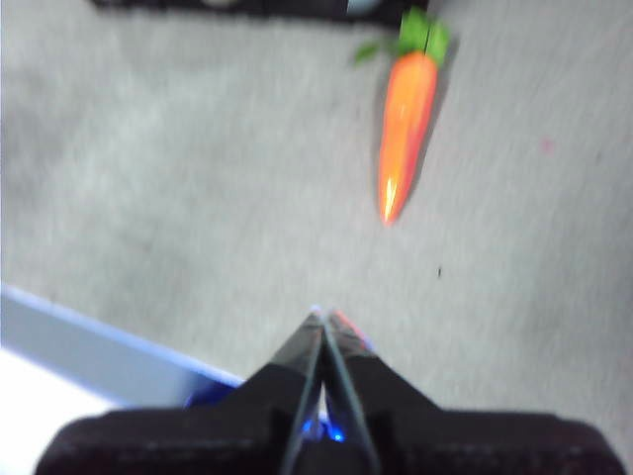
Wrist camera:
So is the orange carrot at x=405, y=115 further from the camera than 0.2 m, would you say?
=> Yes.
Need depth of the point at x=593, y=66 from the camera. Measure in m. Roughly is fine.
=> 0.36 m.
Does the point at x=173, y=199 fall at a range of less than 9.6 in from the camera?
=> No.
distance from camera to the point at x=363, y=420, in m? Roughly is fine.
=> 0.08 m.
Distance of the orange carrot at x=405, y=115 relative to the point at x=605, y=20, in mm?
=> 195 mm.
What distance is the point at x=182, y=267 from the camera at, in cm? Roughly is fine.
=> 39 cm.
